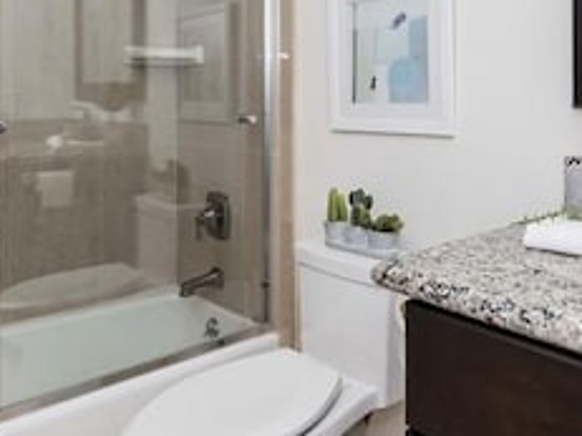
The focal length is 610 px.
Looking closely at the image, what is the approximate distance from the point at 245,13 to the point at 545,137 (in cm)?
122

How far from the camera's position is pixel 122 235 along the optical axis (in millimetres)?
2216

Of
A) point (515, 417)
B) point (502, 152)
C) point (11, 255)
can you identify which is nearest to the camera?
point (515, 417)

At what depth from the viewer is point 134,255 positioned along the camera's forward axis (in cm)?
225

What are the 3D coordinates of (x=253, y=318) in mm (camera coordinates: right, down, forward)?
(-103, 320, 2245)

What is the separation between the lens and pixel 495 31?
1330 millimetres

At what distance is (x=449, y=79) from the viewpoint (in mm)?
1449

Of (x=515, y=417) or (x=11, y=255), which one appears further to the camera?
(x=11, y=255)

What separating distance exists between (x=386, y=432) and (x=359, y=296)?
0.45 m

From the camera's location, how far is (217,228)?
225 centimetres

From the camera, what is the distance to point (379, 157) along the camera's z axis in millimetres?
1726

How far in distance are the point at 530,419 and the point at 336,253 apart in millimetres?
1023

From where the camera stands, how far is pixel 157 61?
2.14 m

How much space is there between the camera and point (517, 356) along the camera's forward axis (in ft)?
2.33

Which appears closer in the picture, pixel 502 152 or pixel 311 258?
pixel 502 152

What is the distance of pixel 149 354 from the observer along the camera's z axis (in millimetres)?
2092

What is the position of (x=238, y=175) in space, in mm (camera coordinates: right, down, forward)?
(-166, -172, 2206)

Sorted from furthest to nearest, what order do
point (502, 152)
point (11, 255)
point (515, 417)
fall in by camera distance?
point (11, 255)
point (502, 152)
point (515, 417)

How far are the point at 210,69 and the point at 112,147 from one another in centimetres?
41

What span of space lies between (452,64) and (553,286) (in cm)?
84

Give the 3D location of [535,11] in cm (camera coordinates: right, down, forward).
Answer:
(55, -46, 123)

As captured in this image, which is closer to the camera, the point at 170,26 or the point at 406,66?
the point at 406,66

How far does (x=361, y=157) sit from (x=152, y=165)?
2.60ft
